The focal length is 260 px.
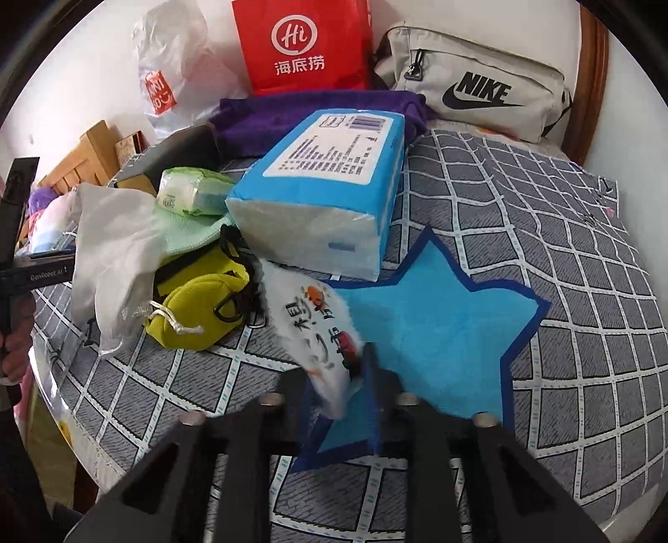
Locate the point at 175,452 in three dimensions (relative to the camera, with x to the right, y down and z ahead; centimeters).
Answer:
(-4.3, 4.4, 4.6)

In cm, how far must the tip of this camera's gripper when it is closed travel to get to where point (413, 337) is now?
3.9

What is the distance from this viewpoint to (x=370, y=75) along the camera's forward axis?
13.75 inches

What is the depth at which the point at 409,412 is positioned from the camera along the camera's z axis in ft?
0.22

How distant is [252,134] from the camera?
0.25 m

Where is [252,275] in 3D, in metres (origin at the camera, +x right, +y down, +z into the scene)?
(-0.054, -0.006, 0.154)

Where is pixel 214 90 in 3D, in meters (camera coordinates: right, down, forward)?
(-0.242, -0.377, 0.350)

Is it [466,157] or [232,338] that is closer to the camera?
[232,338]

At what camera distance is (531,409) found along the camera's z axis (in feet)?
0.32

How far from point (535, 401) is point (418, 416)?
0.305 ft

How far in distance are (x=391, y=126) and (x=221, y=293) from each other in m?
0.17

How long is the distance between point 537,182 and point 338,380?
32.1 centimetres

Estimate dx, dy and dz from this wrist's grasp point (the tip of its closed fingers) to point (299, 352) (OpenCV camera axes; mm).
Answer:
(-16, -12, -38)

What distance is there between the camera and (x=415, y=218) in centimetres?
18.8

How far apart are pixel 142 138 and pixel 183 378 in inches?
37.60

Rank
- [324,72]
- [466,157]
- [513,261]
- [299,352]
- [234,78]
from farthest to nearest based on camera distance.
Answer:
[234,78] > [324,72] > [466,157] > [513,261] > [299,352]

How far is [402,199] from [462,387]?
151mm

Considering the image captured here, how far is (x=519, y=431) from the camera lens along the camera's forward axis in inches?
3.66

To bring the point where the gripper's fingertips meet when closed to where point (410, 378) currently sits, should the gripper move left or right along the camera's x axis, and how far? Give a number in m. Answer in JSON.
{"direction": "right", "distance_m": 0.034}

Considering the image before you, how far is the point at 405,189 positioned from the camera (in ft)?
0.69

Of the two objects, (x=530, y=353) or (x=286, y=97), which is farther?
(x=286, y=97)

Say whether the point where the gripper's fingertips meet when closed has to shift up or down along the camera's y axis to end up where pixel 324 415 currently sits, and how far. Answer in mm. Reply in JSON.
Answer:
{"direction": "down", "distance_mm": 26}

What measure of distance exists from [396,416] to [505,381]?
0.08 m

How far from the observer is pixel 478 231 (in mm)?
172

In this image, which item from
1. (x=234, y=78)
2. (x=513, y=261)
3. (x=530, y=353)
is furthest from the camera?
(x=234, y=78)

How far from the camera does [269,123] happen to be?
0.34m
